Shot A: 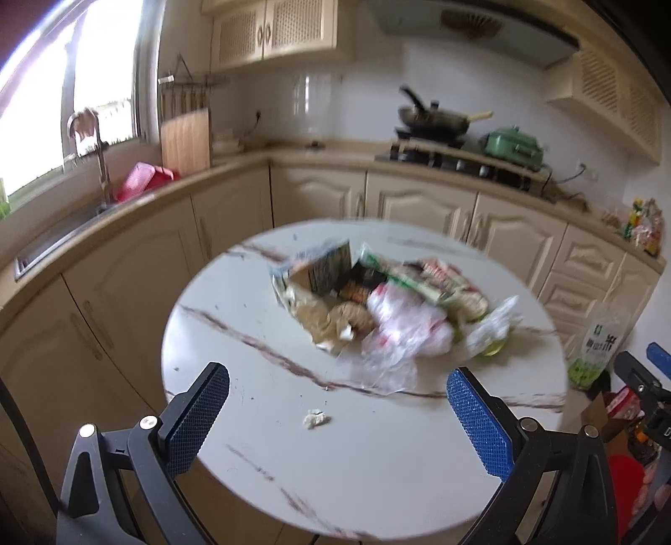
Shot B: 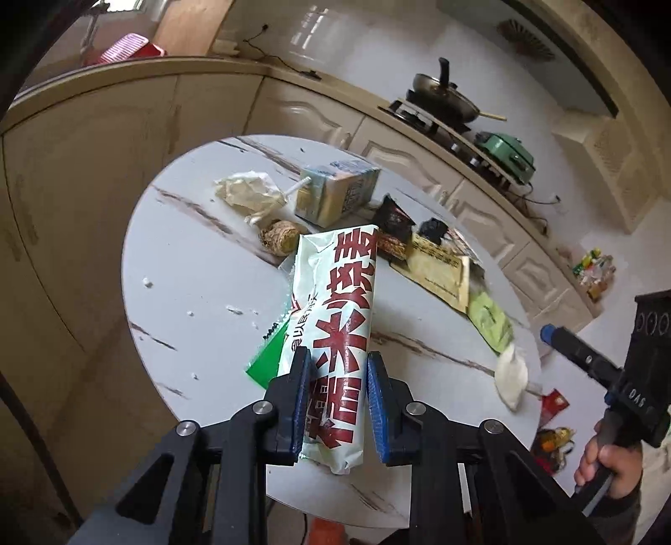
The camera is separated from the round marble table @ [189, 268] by 17 centimetres.
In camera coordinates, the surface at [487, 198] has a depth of 80 centimetres.
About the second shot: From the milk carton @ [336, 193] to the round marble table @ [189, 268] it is 14 centimetres.
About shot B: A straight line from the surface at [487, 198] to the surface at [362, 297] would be 93 centimetres long.
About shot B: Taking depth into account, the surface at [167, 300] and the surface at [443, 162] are 90 centimetres apart.
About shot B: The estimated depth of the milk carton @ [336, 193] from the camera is 22 centimetres.
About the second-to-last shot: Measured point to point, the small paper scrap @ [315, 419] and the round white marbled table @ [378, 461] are 7 centimetres apart.
